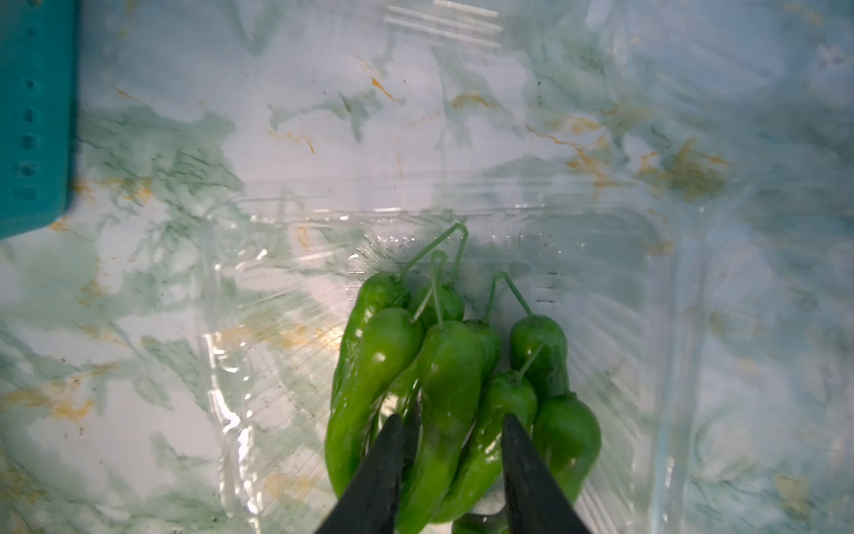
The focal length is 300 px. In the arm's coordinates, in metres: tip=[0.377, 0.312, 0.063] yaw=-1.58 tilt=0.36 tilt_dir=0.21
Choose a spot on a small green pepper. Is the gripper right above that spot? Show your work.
Small green pepper: at (511, 397)
Where the gripper would land: (444, 415)
Offset right in the picture ≈ 0.024 m
Offset up in the picture ≈ 0.002 m
Picture right, in the arm's axes = (cos(yaw), sin(yaw)) = (cos(-1.58), sin(-1.58)) = (-0.009, -1.000)
Picture up, in the arm's axes = (-sin(yaw), cos(yaw)) = (1.000, -0.009)
Move = offset right × picture right + offset up × picture up = 0.024 × (-0.009, -1.000) + 0.002 × (1.000, -0.009) = (0.002, -0.024) m
Goal = tip + move = (0.377, 0.312) + (0.002, -0.024) = (0.379, 0.288) m
Length of the move = √(0.002² + (-0.024)²) = 0.024 m
Lined up (within 0.02 m)? 0.024 ≥ 0.02, so no
